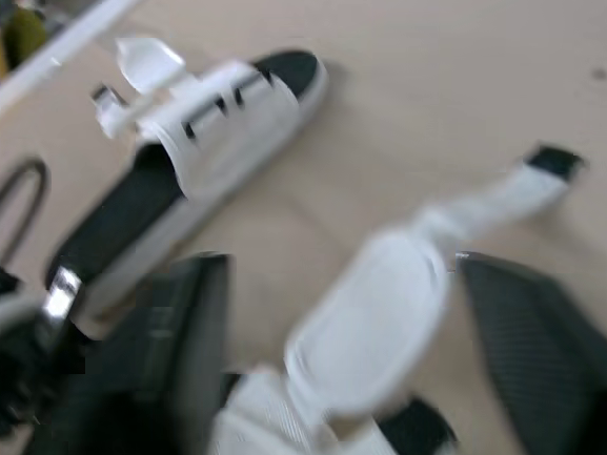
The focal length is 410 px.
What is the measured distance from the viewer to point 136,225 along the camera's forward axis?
0.264 metres

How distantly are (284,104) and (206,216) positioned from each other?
9.4cm

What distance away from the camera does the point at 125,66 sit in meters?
0.358

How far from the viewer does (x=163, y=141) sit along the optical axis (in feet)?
0.814

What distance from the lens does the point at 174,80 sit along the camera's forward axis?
1.098 ft

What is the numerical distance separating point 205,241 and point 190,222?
0.017 m

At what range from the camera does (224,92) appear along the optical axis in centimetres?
26.5

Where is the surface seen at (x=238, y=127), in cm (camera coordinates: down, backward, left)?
(-6.5, -27.0, 4.3)

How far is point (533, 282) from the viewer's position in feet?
0.253

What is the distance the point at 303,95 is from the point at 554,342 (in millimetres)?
255

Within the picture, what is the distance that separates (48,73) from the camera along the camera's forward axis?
560mm

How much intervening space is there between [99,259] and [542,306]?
252 millimetres

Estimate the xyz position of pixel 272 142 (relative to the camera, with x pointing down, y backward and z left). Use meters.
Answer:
(-0.059, -0.289, 0.022)

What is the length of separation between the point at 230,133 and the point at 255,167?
1.20 inches

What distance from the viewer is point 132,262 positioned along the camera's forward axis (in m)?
0.268

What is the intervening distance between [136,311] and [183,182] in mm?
204

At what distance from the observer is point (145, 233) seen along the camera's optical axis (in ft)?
0.870

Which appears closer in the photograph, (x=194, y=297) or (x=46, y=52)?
(x=194, y=297)

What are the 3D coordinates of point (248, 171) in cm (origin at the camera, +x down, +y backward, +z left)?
(-3.8, -28.7, 3.8)
